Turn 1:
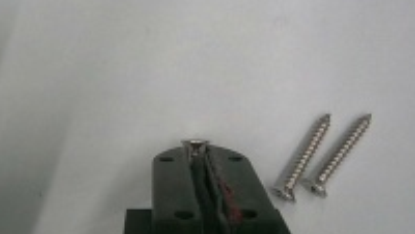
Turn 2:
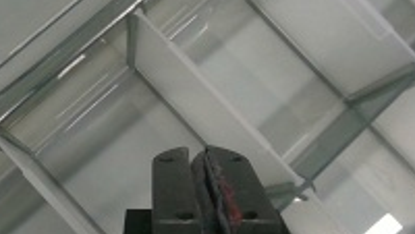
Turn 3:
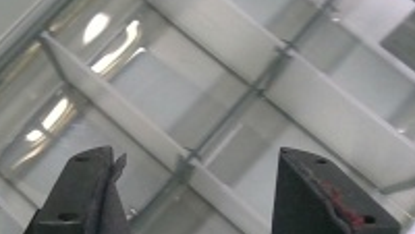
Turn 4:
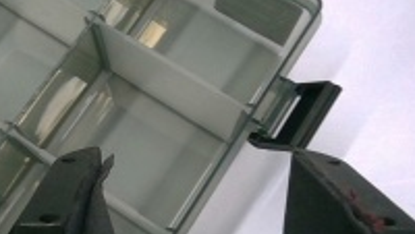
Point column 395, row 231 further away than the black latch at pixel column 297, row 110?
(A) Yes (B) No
(B)
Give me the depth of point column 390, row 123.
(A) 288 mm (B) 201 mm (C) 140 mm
(B)
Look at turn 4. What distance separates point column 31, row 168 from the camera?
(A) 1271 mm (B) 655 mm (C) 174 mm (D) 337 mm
(C)
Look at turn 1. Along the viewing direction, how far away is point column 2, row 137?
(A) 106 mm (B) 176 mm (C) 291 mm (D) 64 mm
(A)
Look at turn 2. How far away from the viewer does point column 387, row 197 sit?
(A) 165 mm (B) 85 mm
(A)
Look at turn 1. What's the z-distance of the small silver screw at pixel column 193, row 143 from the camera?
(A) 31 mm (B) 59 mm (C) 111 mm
(C)
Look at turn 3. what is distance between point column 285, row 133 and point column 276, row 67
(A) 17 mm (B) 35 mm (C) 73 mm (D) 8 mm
(B)
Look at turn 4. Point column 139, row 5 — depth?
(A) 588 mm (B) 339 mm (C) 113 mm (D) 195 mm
(D)
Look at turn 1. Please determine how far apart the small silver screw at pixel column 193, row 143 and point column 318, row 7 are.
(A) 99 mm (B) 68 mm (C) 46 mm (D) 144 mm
(C)
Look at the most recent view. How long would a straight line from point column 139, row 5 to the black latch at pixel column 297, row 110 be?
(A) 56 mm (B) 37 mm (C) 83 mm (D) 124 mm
(C)
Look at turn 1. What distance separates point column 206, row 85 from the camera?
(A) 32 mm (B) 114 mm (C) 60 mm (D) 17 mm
(B)
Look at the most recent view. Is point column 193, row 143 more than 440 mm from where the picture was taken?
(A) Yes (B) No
(B)
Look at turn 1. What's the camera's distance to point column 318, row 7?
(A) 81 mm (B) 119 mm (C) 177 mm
(B)
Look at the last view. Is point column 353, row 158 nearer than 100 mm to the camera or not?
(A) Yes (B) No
(B)
